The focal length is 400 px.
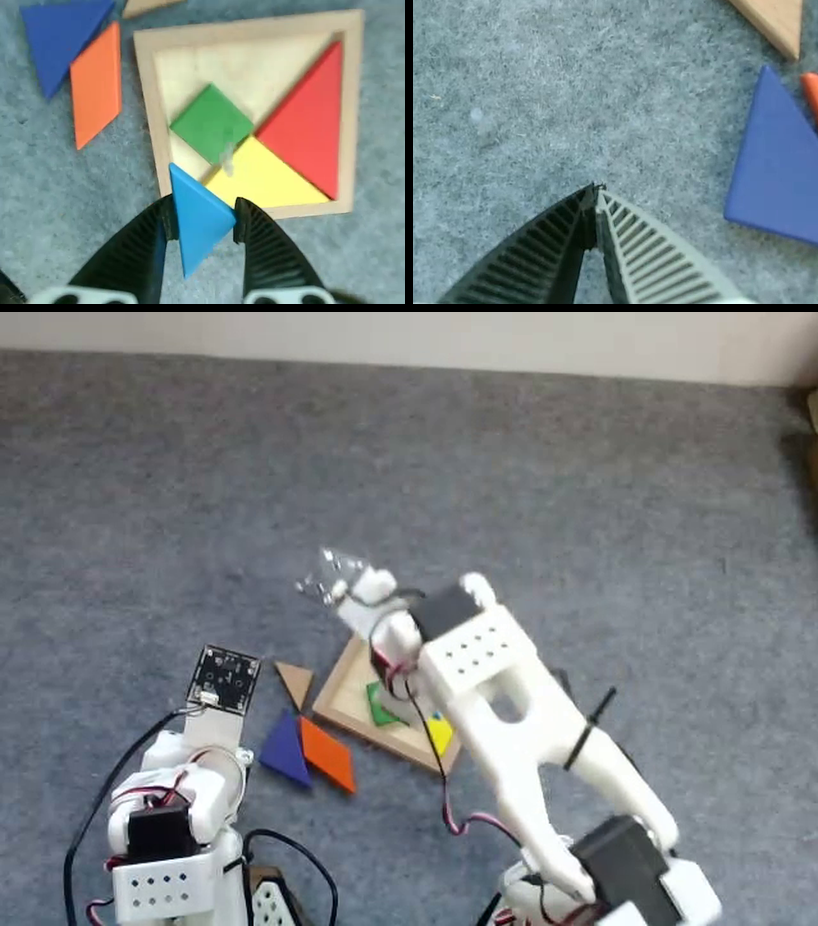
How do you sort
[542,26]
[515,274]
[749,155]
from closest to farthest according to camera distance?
[515,274], [749,155], [542,26]

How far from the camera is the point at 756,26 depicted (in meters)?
0.12

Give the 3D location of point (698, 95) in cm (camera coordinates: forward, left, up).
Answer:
(13.1, -2.7, 1.9)

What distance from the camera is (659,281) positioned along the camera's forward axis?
3.46 inches

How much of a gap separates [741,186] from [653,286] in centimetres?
4.6

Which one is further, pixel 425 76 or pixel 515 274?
pixel 425 76

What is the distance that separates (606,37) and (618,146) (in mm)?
38

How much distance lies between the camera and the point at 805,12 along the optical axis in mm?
125

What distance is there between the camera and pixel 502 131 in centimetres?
14.6

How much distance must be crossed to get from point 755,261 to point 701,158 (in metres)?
0.04

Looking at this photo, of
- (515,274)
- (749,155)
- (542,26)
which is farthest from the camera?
(542,26)

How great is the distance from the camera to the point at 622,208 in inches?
4.46

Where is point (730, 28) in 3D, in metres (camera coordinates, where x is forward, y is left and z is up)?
(0.129, -0.037, 0.040)

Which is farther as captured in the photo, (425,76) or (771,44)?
(425,76)

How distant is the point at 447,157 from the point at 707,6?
0.11 meters

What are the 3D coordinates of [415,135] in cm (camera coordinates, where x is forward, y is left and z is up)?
(15.4, 7.7, 0.6)

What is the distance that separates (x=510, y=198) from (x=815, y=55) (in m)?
0.11

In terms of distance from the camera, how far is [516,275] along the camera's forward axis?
0.09m

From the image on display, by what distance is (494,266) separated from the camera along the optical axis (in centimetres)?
9.4

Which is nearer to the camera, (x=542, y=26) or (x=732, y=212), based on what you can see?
(x=732, y=212)

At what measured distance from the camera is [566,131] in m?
0.14

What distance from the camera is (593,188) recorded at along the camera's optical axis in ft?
0.44
